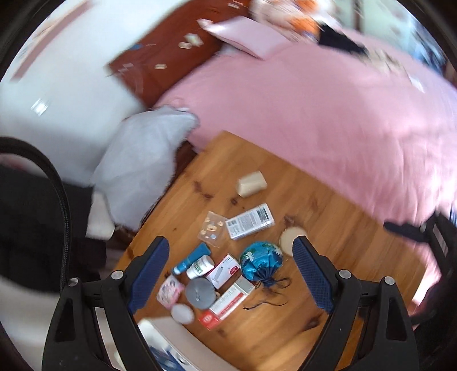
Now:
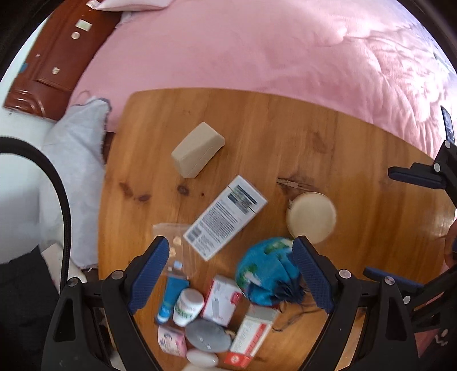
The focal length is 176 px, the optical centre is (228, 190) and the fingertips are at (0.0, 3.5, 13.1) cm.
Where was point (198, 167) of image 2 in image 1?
[248, 193]
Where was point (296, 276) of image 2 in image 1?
[273, 266]
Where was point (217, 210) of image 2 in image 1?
[249, 215]
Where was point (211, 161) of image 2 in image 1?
[256, 194]
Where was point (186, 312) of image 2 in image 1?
[200, 267]
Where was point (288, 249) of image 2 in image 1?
[275, 249]
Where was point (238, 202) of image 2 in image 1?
[260, 215]
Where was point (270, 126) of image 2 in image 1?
[293, 186]
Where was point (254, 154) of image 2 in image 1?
[279, 198]
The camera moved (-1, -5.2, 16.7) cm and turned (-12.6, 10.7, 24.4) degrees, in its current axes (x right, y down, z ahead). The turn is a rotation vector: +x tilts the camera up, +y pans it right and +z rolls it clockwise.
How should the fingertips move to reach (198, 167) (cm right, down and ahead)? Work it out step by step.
Match in image 1: (248, 193)
Lens distortion: too large to triangulate
Depth by eye ≈ 20.0 cm
Right of the camera = (x - centre x) · depth / focal length = (198 - 228) · 20.0 / 176 = -3.4 cm
Down from the camera = (y - centre y) · depth / focal length = (167 - 190) · 20.0 / 176 = -2.6 cm
Offset = (right, down, depth) - fingertips = (-3.4, -2.6, 20.0) - (0.0, 3.5, 13.1) = (-3.4, -6.1, 6.9) cm
Would the fingertips close on that exact spot? no
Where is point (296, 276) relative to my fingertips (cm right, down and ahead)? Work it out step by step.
Match in image 1: (273, 266)
Lens distortion: too large to triangulate
Depth by eye ≈ 13.8 cm
Right of the camera ≈ 6.2 cm
Down from the camera ≈ 7.8 cm
Offset = (right, down, depth) - fingertips = (6.2, 7.8, 13.8) - (0.0, 3.5, 13.1) = (6.2, 4.3, 0.7) cm
Would the fingertips close on that exact spot? no
